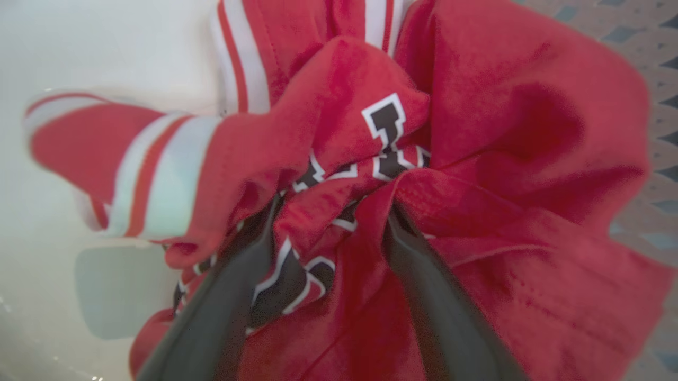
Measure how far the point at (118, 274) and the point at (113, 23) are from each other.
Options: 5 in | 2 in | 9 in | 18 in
5 in
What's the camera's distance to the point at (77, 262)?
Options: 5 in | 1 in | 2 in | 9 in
5 in
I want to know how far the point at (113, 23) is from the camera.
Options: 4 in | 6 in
4 in
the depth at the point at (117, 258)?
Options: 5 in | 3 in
5 in
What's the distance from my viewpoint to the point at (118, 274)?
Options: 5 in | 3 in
5 in
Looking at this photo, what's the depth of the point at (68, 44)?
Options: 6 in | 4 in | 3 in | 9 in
4 in
